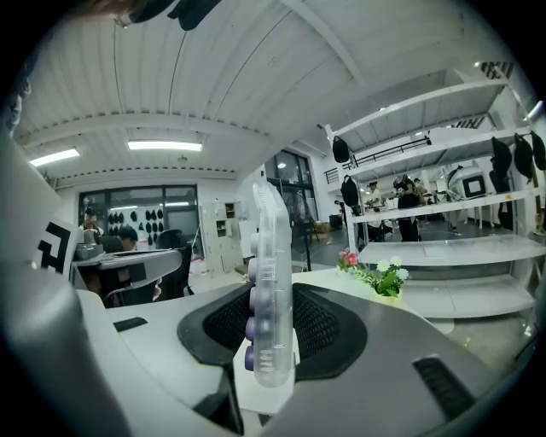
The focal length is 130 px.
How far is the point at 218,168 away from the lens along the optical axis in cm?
339.1

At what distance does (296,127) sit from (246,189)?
2.610 m

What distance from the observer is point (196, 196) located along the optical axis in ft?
11.004

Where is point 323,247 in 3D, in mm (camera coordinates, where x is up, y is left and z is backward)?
(-711, -1279, -3178)

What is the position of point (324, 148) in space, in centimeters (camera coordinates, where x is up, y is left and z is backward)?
(412.7, -290.3, -661.6)

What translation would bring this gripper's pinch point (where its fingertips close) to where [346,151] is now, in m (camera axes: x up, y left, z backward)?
(0.657, -0.642, -0.859)

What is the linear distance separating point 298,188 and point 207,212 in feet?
14.826

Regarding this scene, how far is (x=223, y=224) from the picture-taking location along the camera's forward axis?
10.450 feet

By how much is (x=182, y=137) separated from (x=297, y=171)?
17.852 ft

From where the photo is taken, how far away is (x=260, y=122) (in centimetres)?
195.8

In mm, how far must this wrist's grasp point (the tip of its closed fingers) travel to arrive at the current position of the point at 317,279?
622

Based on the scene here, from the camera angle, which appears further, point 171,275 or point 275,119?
point 275,119

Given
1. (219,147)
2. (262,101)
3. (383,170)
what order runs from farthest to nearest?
(219,147), (262,101), (383,170)

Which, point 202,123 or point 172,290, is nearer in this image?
point 172,290

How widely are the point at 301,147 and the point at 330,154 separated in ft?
5.861

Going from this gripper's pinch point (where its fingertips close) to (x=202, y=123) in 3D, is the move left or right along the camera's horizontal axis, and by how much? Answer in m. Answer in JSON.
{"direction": "left", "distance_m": 1.110}

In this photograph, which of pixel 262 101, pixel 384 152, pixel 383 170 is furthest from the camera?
pixel 384 152

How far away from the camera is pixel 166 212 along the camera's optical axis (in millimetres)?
2868

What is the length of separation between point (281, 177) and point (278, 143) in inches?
129.76

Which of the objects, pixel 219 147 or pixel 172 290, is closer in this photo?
pixel 172 290

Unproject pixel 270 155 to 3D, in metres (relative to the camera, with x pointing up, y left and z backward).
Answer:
(1.454, 0.095, -2.719)

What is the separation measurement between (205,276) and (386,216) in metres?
3.463

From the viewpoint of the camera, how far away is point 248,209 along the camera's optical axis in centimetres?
410.5

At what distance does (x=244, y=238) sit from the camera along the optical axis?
3418mm

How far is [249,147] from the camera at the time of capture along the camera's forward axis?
266.5cm

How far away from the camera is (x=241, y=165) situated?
346.1 cm

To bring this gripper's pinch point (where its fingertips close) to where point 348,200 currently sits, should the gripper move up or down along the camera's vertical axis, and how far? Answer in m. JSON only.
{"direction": "up", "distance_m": 0.227}
